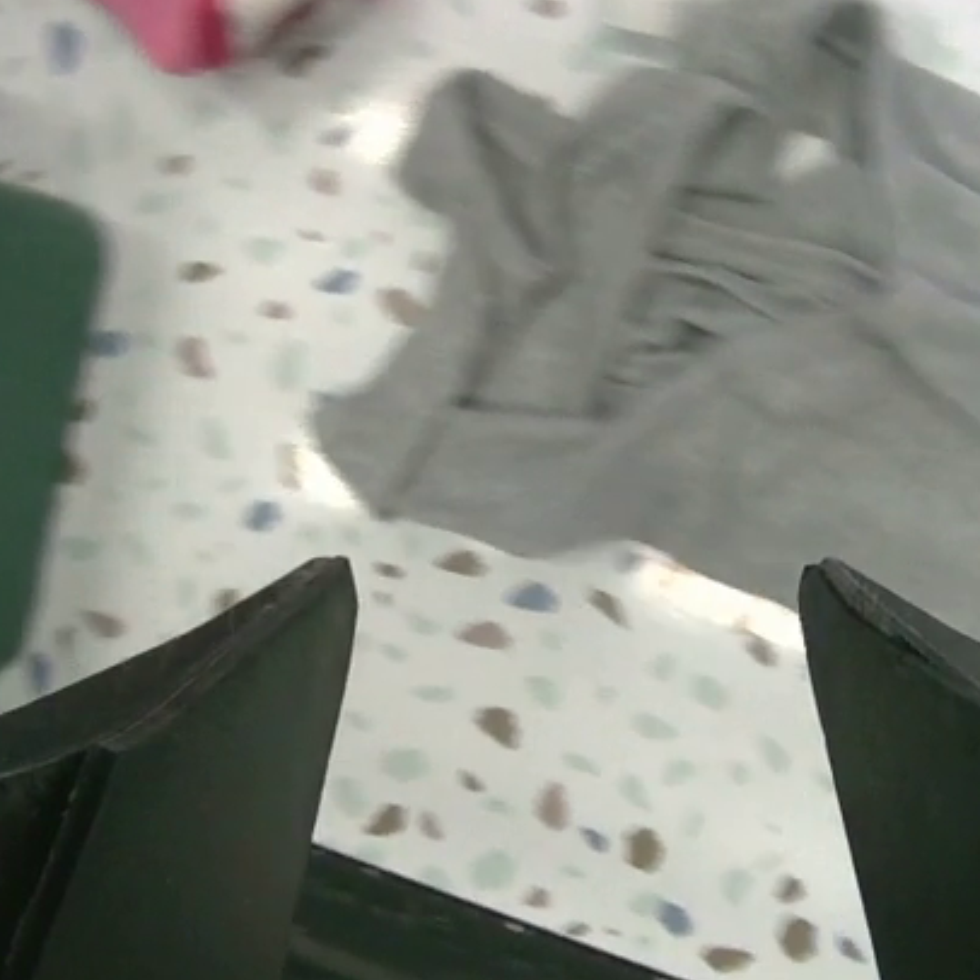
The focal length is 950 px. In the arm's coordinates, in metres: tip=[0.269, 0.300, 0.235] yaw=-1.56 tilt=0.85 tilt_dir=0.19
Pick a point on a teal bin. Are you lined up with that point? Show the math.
Teal bin: pixel (13, 343)
Spot straight below the gripper: (685, 496)
Offset right in the picture: about -0.248 m
Offset up in the picture: about 0.055 m
Picture right, in the arm's axes = (cos(yaw), sin(yaw)) = (cos(-1.56), sin(-1.56)) = (0.011, -1.000)
Picture up, in the arm's axes = (-sin(yaw), cos(yaw)) = (1.000, 0.011)
Move = offset right * picture right + offset up * picture up = -0.248 * (0.011, -1.000) + 0.055 * (1.000, 0.011) = (0.052, 0.249) m
Goal = tip + move = (0.269, 0.300) + (0.052, 0.249) = (0.321, 0.549) m
Distance to move = sqrt(0.052^2 + 0.249^2) = 0.254 m
Lined up (within 0.02 m)? 0.254 >= 0.02, so no
